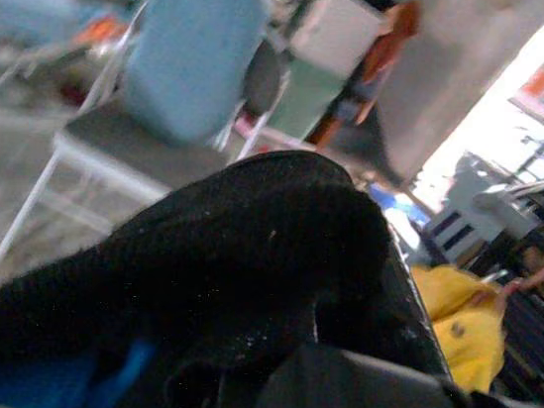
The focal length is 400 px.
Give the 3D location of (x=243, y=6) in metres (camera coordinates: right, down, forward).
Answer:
(-0.075, -0.506, 0.991)

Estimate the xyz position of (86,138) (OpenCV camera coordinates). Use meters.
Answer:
(-0.429, -0.153, 0.902)

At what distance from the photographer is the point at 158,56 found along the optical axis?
0.956 m

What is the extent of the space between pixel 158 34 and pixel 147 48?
43 mm

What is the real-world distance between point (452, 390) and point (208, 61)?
1.031 m

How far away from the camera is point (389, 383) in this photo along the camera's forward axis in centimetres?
4.9

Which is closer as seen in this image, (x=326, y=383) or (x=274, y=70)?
(x=326, y=383)

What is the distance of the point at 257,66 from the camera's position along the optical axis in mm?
1044

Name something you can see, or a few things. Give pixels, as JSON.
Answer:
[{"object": "yellow garment", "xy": [460, 330]}]

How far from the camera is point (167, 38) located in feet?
3.131

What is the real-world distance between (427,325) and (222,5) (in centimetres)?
106.1

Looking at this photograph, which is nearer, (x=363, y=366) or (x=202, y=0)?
(x=363, y=366)

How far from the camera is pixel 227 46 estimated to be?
3.273 feet

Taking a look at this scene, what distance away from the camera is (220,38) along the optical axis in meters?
0.990

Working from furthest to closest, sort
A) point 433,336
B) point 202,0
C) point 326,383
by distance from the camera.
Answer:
1. point 202,0
2. point 433,336
3. point 326,383

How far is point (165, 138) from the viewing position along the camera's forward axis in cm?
102.0

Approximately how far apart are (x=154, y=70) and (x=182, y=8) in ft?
0.556

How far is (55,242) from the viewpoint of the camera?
3.799 feet
